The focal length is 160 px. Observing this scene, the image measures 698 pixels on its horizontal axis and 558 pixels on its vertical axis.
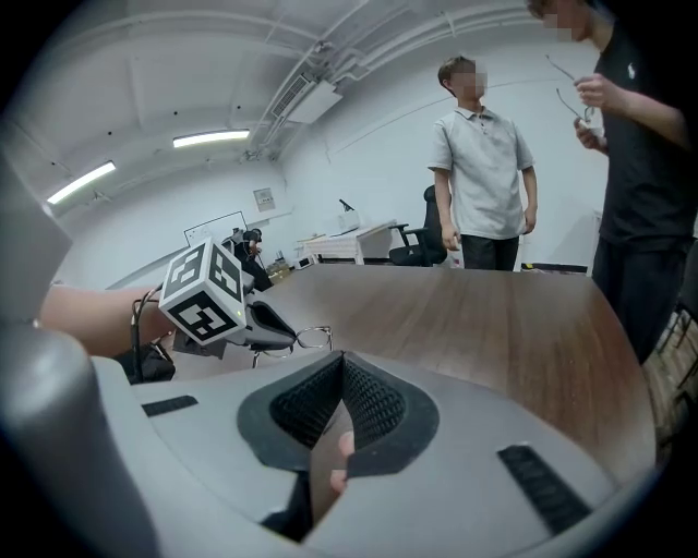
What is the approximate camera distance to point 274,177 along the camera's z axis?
11.865ft

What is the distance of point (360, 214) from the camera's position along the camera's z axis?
8.955 feet

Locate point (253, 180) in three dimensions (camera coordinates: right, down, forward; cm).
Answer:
(-216.5, -220.0, 330.4)

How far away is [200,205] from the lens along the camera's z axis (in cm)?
261.1

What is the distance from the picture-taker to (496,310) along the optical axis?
0.871 ft

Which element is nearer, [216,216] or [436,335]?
[436,335]

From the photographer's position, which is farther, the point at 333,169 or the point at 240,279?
the point at 333,169

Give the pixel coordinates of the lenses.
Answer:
[302, 339]

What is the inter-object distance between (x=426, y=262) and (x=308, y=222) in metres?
3.088

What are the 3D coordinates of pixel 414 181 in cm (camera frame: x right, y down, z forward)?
(91.7, -121.2, 191.4)

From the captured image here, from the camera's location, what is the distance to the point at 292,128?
2.740 meters

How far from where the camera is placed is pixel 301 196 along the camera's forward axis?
140.78 inches

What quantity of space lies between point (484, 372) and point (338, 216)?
2037 mm

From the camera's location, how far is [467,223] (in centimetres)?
63.0

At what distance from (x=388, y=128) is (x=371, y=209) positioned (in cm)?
124.2

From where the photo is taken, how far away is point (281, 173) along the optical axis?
12.217ft

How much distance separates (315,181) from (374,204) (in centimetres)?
146.8

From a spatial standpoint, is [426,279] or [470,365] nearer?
[470,365]
